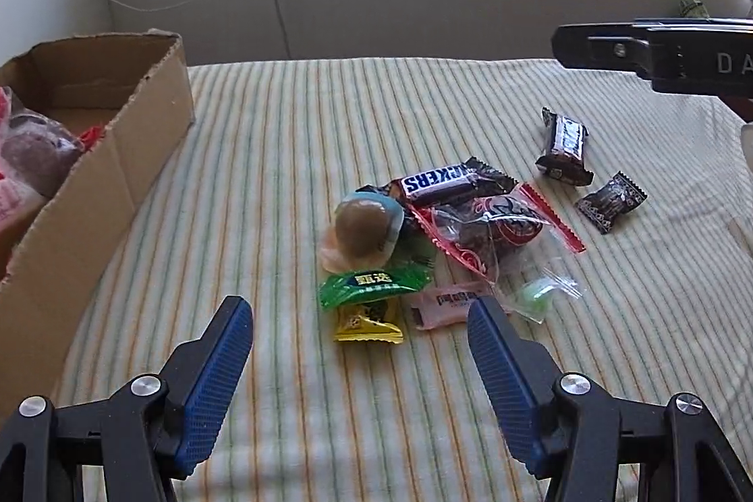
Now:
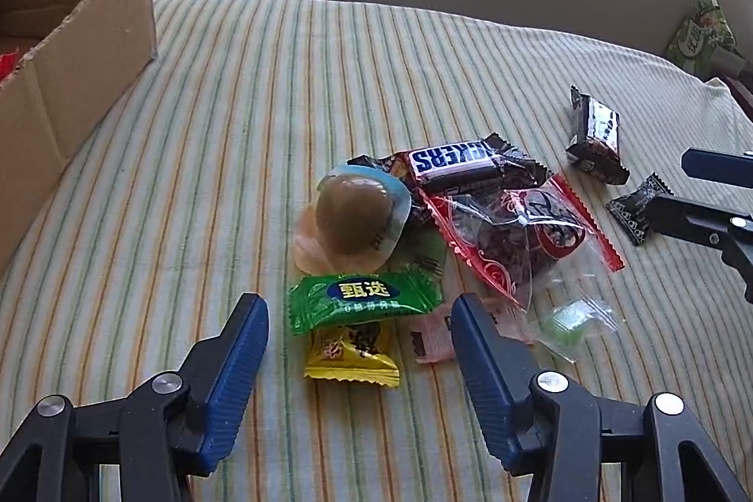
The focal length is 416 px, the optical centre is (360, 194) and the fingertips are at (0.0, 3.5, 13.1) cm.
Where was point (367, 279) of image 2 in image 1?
[375, 272]
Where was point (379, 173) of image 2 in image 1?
[379, 196]
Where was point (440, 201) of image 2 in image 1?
[426, 211]
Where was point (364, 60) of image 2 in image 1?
[365, 109]
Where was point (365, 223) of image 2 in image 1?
[371, 233]
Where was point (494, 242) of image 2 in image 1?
[471, 238]
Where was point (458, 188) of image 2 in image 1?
[441, 201]
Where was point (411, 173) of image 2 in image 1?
[403, 193]
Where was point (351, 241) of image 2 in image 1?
[362, 247]
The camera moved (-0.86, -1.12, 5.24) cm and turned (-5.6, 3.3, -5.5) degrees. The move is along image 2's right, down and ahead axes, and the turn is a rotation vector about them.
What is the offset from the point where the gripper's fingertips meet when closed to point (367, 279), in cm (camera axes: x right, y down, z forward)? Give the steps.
Match in image 1: (375, 272)
Lens distortion: small
With the camera's turn undone = (375, 272) rotated by (5.6, -3.3, 5.5) degrees = (345, 231)
Parallax in y = 231 - 279 = -48 px
Pixels from centre = 231 - 194 = 37 px
Depth = (focal length * move down - pixels from centre * move ahead) / parallax = (416 * (-1.12) - 37 * 5.24) / (-48) = (-465.92 - 193.88) / (-48) = -659.8 / (-48) = 13.7 cm
Right of the camera = (x - centre x) * depth / focal length = (367 - 360) * 13.7 / 416 = 0.2 cm
Down from the camera = (y - centre y) * depth / focal length = (279 - 194) * 13.7 / 416 = 2.8 cm
From the fingertips = (right, down, depth) - fingertips = (0.2, 2.8, 13.7) - (0.0, 3.5, 13.1) = (0.2, -0.7, 0.6) cm
Between the fingers? maybe
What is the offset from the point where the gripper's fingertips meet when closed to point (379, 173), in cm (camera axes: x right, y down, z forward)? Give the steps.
Match in image 1: (379, 196)
Lens distortion: small
With the camera's turn undone = (379, 196) rotated by (5.6, -3.3, 5.5) degrees = (357, 156)
Parallax in x = 357 - 379 = -22 px
Pixels from centre = 357 - 360 = -3 px
Depth = (focal length * move right - pixels from centre * move ahead) / parallax = (416 * (-0.86) - (-3) * 5.24) / (-22) = (-357.76 - (-15.72)) / (-22) = -342.04 / (-22) = 15.5 cm
Right of the camera = (x - centre x) * depth / focal length = (379 - 360) * 15.5 / 416 = 0.7 cm
Down from the camera = (y - centre y) * depth / focal length = (173 - 194) * 15.5 / 416 = -0.8 cm
From the fingertips = (right, down, depth) - fingertips = (0.7, -0.8, 15.5) - (0.0, 3.5, 13.1) = (0.7, -4.3, 2.4) cm
Between the fingers? no
